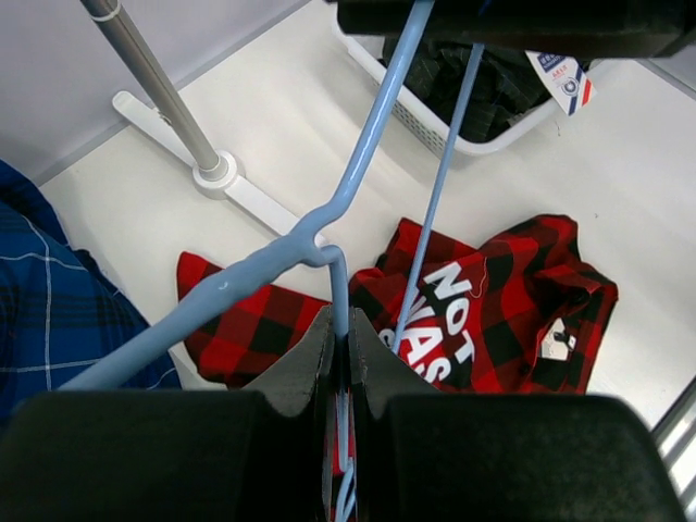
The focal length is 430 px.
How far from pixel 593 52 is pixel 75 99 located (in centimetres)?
60.5

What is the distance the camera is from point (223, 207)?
528mm

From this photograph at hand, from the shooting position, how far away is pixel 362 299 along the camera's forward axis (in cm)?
44.5

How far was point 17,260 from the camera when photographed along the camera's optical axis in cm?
38.2

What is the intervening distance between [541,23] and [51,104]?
595 mm

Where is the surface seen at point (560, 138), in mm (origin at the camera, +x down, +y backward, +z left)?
(-166, -554, -278)

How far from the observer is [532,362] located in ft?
1.38

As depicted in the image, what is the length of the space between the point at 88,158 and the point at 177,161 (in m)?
0.12

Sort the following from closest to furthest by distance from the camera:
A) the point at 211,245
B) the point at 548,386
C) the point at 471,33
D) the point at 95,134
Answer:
the point at 471,33 → the point at 548,386 → the point at 211,245 → the point at 95,134

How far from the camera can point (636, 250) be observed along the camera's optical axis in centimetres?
50.0

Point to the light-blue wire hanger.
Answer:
[351, 178]

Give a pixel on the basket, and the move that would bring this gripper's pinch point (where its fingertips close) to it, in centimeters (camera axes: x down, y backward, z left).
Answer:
[419, 114], offset (-17.8, -29.6, -7.5)

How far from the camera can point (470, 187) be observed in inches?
20.91

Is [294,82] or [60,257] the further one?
[294,82]

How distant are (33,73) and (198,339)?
35.4cm

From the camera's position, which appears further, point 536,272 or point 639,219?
point 639,219

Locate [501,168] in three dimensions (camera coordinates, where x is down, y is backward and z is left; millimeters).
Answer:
(-124, -540, -195)

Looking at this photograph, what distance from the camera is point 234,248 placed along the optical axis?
510mm

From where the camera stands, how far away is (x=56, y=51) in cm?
47.1

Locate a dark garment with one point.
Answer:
(482, 77)
